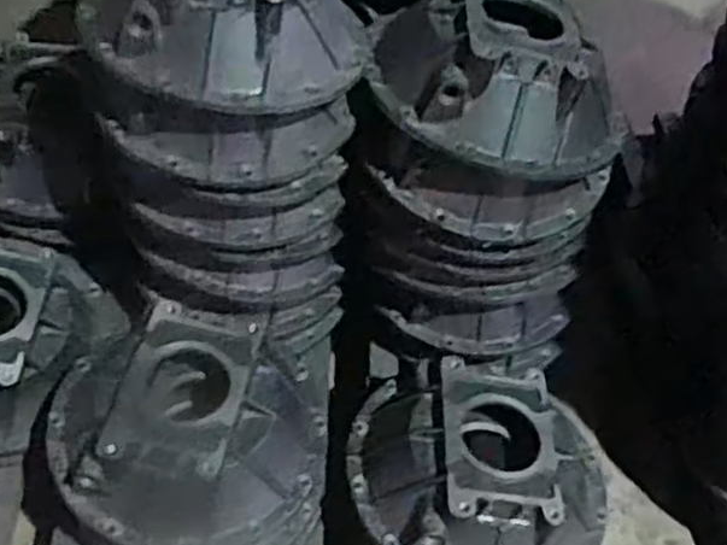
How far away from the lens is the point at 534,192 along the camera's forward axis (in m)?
1.240

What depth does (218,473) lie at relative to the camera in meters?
1.082

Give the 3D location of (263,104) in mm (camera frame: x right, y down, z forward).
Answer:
(-126, -208, 1107)

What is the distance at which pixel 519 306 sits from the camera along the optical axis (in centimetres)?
139.0

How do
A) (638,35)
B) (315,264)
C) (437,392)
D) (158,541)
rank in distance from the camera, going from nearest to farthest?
1. (158,541)
2. (437,392)
3. (315,264)
4. (638,35)

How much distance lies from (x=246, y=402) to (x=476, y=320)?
421 millimetres

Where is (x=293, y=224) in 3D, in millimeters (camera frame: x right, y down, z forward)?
(-104, -69, 1297)

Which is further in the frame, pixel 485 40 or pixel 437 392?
pixel 437 392

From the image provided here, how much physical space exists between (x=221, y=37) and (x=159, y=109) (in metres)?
0.129

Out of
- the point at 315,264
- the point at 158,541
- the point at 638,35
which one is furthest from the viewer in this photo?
the point at 638,35

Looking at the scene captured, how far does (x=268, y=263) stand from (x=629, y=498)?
28.75 inches

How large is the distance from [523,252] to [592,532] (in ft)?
1.366

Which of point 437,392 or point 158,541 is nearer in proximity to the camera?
point 158,541

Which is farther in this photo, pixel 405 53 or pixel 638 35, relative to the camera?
pixel 638 35

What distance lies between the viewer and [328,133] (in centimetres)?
121.8

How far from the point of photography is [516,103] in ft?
3.767

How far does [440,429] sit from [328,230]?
1.177ft

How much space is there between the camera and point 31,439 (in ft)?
4.313

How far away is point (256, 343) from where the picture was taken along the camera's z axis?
1.199 metres

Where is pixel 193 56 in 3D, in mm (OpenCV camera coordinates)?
(-207, -261, 1075)

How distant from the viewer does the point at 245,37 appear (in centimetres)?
108.2

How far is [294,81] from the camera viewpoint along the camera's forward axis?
3.682 feet

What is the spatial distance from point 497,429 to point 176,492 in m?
0.493
